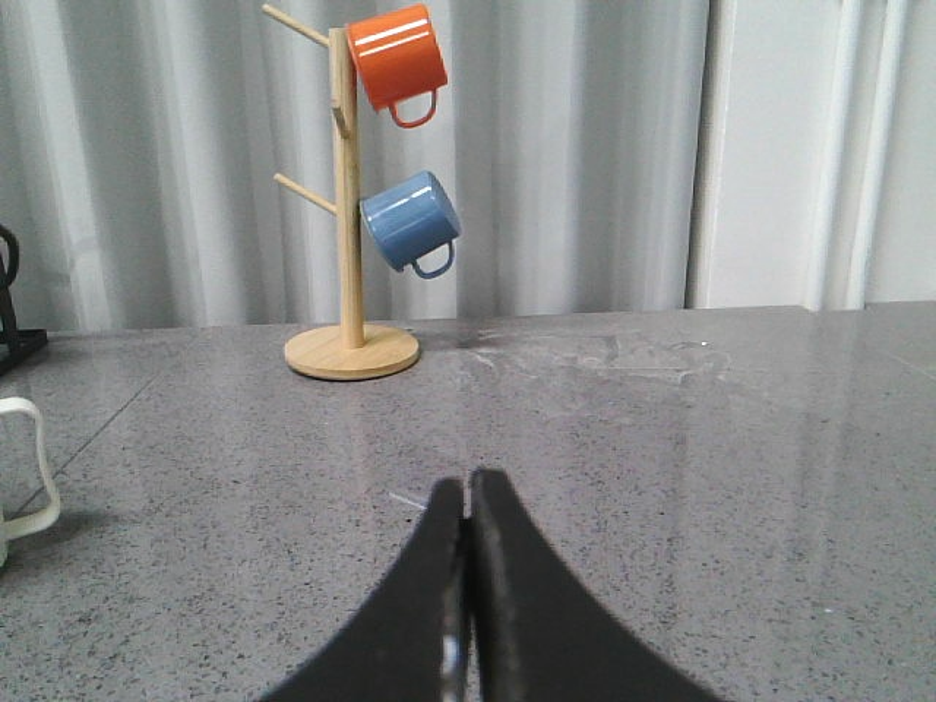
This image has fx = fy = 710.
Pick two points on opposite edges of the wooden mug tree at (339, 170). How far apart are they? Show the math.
Real size ≈ 27.4 cm
Edge pixels: (330, 30), (354, 378)
Size in the image = √((354 − 330)² + (378 − 30)²) = 349 px
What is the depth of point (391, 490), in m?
0.436
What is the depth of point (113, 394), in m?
0.603
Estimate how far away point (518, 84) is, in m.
0.736
